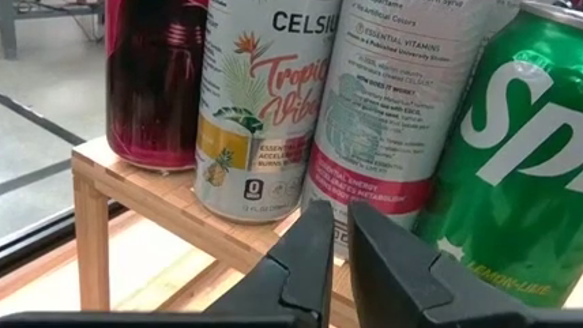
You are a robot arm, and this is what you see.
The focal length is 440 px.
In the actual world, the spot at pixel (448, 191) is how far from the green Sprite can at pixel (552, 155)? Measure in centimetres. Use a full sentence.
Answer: Taking depth into account, the spot at pixel (448, 191) and the green Sprite can at pixel (552, 155) are 4 centimeters apart.
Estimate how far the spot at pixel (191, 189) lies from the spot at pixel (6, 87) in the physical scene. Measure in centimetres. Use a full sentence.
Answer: Measured in 3D, the distance from the spot at pixel (6, 87) to the spot at pixel (191, 189) is 296 centimeters.
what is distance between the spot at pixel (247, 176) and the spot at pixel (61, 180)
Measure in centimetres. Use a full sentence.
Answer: In the real scene, the spot at pixel (247, 176) and the spot at pixel (61, 180) are separated by 201 centimeters, point to point.
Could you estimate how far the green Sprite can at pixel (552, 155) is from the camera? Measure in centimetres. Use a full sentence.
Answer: The distance from the camera to the green Sprite can at pixel (552, 155) comes out to 15 centimeters.
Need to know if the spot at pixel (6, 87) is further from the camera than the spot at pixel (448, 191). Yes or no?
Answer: Yes.
